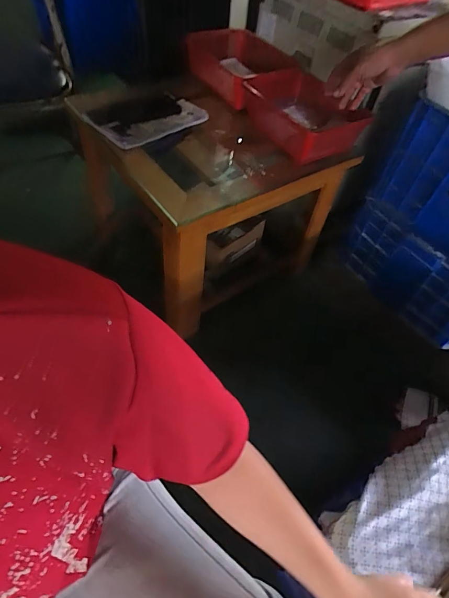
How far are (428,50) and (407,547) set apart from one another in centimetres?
76.0

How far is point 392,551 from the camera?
0.46m

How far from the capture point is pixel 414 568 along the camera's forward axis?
448 mm

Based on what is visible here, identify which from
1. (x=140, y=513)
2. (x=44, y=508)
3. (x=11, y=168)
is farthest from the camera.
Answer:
(x=11, y=168)

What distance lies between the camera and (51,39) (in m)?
1.04

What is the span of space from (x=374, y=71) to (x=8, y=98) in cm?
110.9

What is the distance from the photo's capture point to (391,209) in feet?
2.88

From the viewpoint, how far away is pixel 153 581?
1.266 feet

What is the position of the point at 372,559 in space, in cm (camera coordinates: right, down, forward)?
(18.8, 33.1, 44.9)

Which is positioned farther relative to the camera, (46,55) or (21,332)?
(46,55)

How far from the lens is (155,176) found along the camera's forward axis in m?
0.73

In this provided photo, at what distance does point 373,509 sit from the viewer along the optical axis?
487 millimetres

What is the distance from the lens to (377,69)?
64.0 cm

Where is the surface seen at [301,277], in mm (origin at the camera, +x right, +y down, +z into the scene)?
(244, -69, 1120)

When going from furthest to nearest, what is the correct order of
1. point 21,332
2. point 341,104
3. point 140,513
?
point 341,104, point 140,513, point 21,332

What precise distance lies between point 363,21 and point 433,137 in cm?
31.5

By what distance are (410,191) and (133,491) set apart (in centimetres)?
82.4

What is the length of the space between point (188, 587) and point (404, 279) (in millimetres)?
812

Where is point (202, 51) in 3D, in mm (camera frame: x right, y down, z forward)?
(-57, -652, 931)

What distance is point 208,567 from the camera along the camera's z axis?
0.40m

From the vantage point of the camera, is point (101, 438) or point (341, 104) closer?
point (101, 438)

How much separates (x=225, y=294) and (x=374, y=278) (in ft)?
1.41

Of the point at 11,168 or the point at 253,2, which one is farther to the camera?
the point at 11,168
